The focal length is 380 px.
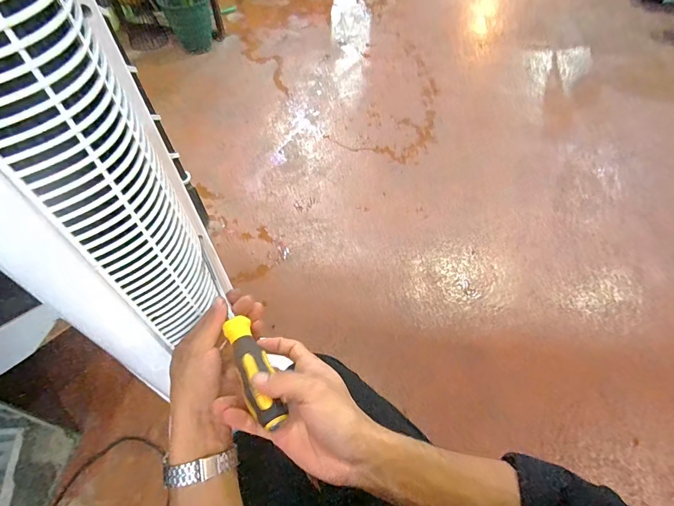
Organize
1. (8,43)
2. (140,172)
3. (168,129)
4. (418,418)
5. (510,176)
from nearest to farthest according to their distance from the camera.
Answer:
(8,43) → (140,172) → (418,418) → (510,176) → (168,129)

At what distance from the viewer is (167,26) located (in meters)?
1.811

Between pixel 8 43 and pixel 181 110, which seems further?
pixel 181 110

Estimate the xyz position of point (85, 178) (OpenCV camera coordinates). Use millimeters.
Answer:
(-172, -51, 258)

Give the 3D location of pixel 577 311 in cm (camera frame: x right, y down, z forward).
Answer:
(63.9, 15.5, 100.2)

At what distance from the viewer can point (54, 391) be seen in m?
0.840

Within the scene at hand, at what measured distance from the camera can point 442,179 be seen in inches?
51.91

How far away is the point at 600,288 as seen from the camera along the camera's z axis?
1.044 meters

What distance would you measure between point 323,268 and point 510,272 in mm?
534

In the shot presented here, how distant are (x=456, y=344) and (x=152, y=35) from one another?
1.938 m

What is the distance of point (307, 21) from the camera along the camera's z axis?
2.092 m

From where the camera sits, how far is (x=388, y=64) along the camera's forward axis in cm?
179.6

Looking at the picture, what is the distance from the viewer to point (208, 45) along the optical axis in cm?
190.7

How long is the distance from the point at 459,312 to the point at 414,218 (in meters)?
0.349

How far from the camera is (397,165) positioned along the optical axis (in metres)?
1.376

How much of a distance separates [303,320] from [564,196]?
946mm

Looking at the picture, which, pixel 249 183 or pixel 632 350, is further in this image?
pixel 249 183

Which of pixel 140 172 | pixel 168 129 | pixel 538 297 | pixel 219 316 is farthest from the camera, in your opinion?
pixel 168 129

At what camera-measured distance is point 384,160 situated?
4.570ft

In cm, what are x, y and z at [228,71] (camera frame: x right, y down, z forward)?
(-51.4, -85.5, 177.9)

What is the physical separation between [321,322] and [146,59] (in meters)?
1.663

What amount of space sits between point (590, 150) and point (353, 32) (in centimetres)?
130.8

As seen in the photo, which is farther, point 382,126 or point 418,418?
point 382,126
